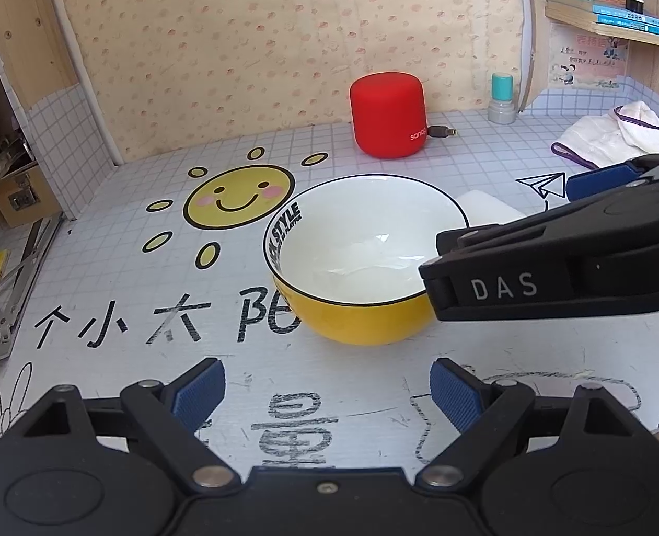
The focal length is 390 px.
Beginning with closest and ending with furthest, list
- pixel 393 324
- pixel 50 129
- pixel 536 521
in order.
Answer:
pixel 536 521 < pixel 393 324 < pixel 50 129

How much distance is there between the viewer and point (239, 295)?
284 millimetres

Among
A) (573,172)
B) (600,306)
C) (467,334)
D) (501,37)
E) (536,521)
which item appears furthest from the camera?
(501,37)

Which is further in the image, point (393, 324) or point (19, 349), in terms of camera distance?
point (19, 349)

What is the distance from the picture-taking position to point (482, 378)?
0.676 feet

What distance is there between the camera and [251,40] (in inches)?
16.33

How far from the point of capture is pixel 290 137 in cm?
48.2

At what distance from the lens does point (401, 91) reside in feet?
1.150

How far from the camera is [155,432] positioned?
70 millimetres

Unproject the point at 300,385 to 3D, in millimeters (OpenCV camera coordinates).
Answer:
(-17, 69, 222)

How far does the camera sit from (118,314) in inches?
11.30

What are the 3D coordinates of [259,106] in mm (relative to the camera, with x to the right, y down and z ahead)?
(-94, -216, 484)

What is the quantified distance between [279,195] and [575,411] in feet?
1.116

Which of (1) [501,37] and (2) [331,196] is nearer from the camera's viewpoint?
(2) [331,196]

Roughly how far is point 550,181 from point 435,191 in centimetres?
18.9

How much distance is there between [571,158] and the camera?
14.01 inches

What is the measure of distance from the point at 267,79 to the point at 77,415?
475mm

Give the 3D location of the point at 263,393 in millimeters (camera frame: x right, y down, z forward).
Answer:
(-39, 74, 220)

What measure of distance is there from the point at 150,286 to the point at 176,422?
26.1 centimetres

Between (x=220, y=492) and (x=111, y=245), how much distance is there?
0.377 meters

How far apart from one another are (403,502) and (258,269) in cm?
26.1

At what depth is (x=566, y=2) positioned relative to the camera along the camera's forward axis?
30.3cm

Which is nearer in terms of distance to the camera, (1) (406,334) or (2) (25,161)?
(1) (406,334)
